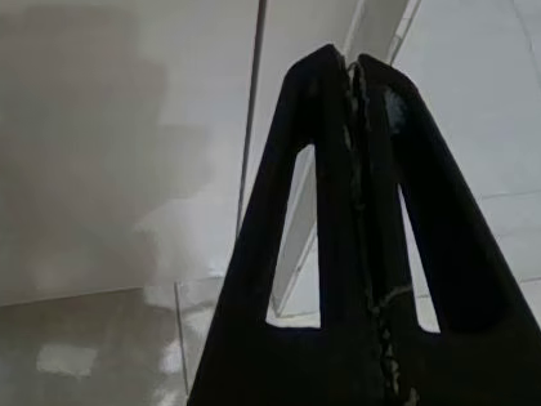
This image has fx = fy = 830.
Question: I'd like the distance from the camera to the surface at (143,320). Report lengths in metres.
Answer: The depth is 1.022 m.

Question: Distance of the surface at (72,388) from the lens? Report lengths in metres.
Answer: It's roughly 1.003 m from the lens.

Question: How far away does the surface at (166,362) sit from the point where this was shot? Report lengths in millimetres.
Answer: 1018 mm or so.

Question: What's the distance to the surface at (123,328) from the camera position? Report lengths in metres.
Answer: It's roughly 1.019 m from the lens.

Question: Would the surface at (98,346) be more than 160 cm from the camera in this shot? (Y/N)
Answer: N

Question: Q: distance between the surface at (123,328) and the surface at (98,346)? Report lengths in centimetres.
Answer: approx 3.5 cm

